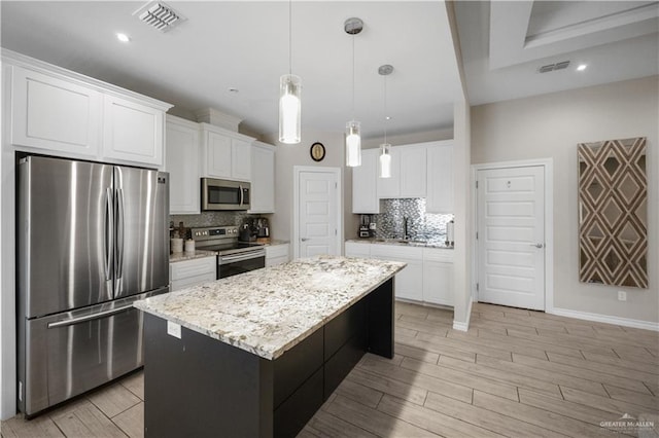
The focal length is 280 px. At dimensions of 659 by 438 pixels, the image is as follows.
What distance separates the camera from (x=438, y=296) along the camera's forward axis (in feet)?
13.1

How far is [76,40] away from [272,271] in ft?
7.70

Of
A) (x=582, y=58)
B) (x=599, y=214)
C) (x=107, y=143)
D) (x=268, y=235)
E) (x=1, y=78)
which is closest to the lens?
(x=1, y=78)

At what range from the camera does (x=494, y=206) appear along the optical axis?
410 cm

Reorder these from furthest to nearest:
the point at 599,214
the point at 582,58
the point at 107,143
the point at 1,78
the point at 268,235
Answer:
1. the point at 268,235
2. the point at 599,214
3. the point at 582,58
4. the point at 107,143
5. the point at 1,78

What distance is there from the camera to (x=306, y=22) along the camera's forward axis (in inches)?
76.5

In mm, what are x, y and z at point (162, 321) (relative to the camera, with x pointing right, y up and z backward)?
(-857, -525, -1445)

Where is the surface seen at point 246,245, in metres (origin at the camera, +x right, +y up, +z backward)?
(-1.20, -0.38, -4.09)

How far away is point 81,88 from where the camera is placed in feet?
7.14

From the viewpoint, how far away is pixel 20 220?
1.90 m

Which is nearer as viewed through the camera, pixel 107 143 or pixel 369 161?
pixel 107 143

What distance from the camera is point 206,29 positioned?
6.68ft

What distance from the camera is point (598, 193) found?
343cm

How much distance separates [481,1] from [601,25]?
1071 mm

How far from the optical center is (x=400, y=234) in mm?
4938

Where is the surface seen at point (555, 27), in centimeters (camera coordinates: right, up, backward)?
(195, 166, -244)

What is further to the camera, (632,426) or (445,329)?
(445,329)

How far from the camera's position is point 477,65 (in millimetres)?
3023

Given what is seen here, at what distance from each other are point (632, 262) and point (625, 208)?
64 cm

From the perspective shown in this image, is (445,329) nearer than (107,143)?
No

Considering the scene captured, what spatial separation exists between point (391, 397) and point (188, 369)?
1.52 m

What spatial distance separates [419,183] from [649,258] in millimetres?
2741

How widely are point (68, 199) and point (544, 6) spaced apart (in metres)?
4.03
